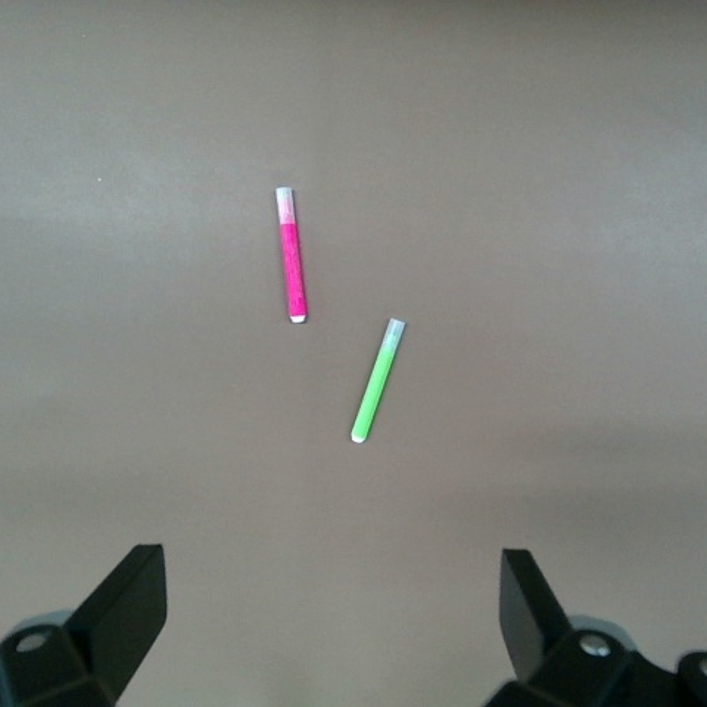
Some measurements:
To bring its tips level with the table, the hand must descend 16.8 in.
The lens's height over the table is 22.9 in.
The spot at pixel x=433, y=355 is 0.0 in above the table.
